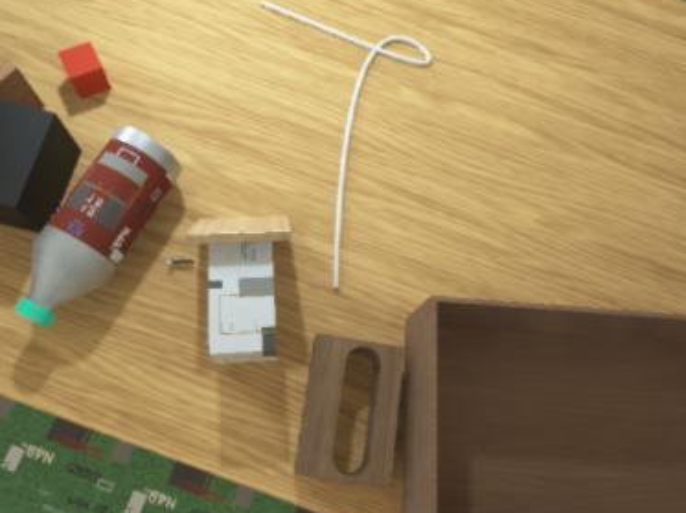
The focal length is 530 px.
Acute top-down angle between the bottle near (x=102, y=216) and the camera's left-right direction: 63 deg
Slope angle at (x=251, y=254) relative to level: 0 deg
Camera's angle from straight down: 19 deg
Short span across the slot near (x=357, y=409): 32 mm
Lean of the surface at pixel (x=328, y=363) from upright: 90 deg
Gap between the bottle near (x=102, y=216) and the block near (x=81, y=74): 77 mm
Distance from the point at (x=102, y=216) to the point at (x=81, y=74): 170 mm
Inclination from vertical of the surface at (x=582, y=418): 90 deg
